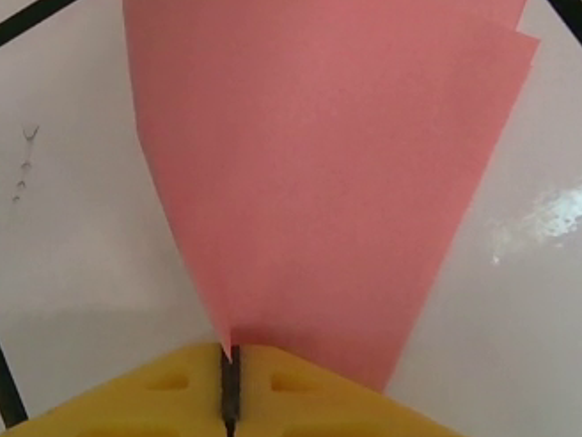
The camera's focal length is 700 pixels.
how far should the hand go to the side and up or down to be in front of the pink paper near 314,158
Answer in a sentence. Move 11 mm right and 25 mm up.
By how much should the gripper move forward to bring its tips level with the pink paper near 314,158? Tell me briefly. Something like 16 mm.
